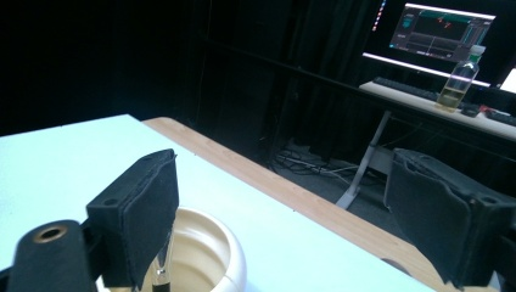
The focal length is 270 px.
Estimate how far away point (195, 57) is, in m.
1.373
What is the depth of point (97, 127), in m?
0.484
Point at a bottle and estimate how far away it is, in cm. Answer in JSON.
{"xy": [466, 69], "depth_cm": 97.9}
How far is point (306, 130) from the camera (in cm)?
220.4
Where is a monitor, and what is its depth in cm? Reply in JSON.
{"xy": [425, 33], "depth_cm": 128.3}
